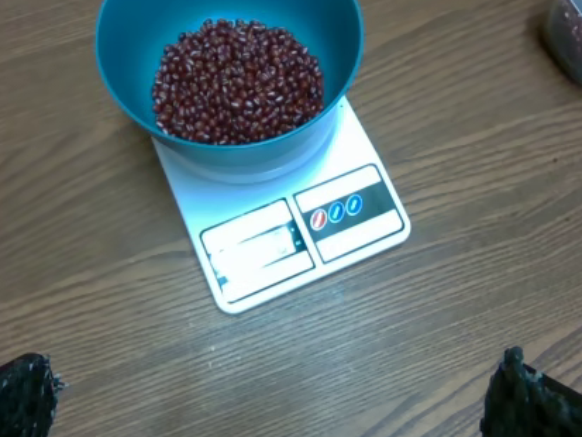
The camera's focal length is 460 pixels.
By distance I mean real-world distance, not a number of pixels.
1. how far apart the point at (54, 333) and the point at (307, 429)
Reply in plain English.
Estimated: 188 millimetres.
2. how far apart the point at (398, 75) and the point at (79, 340)
Reply in plain English.
Estimated: 330 millimetres.
3. how far apart the point at (216, 245) and the point at (468, 388)
Reply in plain English.
Estimated: 201 millimetres.
4. What's farther from the viewpoint: the point at (398, 75) or the point at (79, 340)? Reply in plain English.
It's the point at (398, 75).
5. Is the point at (468, 388) less than 200 millimetres from the camera? Write 1 for yes and 0 for no.
0
6. Find the distance between the point at (54, 333) and the camera. Reply in plain English.
Depth: 316 millimetres.
